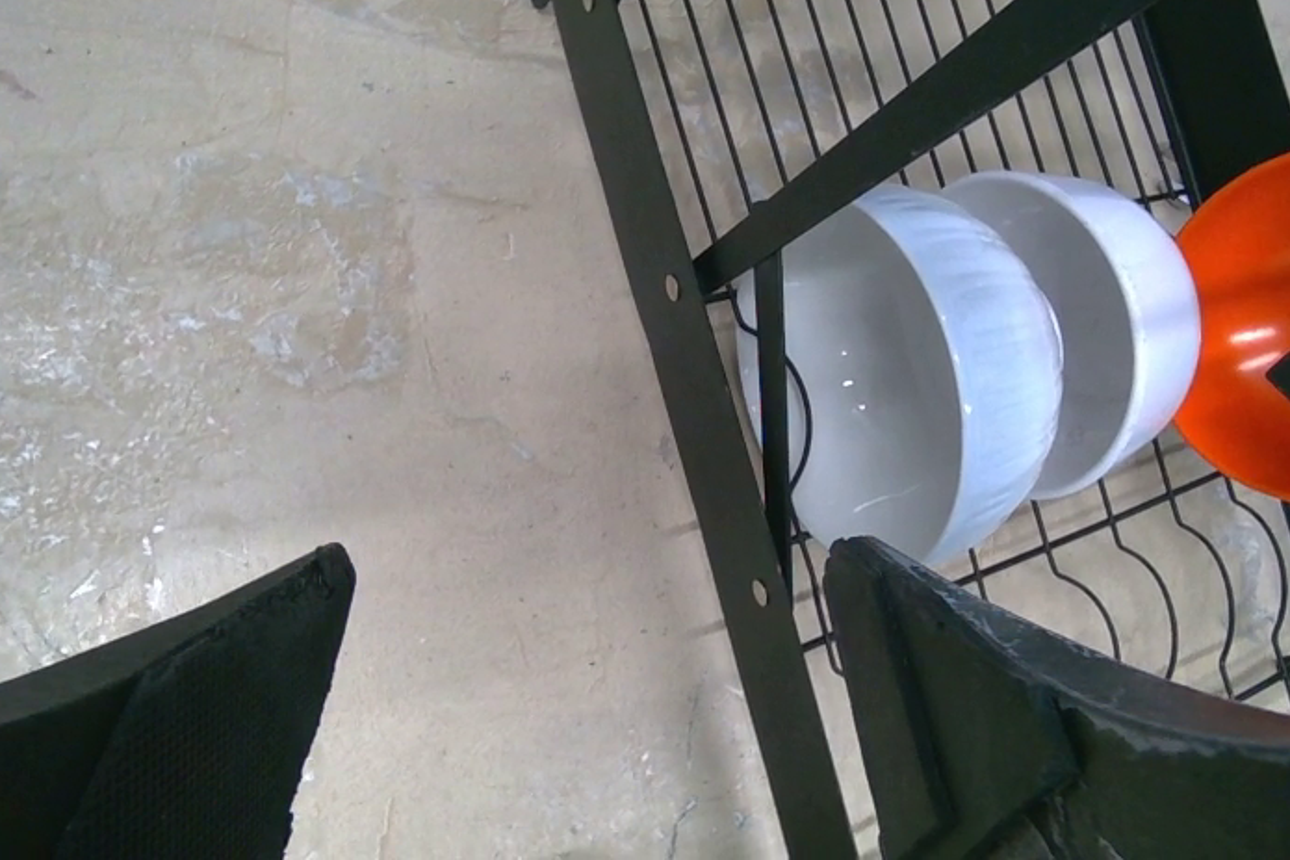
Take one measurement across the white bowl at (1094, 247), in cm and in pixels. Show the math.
Physical size ≈ 8.4 cm
Edges: (1050, 177), (1131, 452)
Size in pixels = √((1131 - 1050)² + (452 - 177)²) = 287 px
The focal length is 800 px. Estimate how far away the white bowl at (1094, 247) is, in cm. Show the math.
Distance = focal length · physical size / size in pixels = 800 · 8.4 / 287 = 23.4 cm
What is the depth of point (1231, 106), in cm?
33.9
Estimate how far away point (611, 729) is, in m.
0.28
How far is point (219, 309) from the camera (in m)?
0.26
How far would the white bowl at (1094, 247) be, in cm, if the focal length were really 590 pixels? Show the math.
Distance = focal length · physical size / size in pixels = 590 · 8.4 / 287 = 17.3 cm
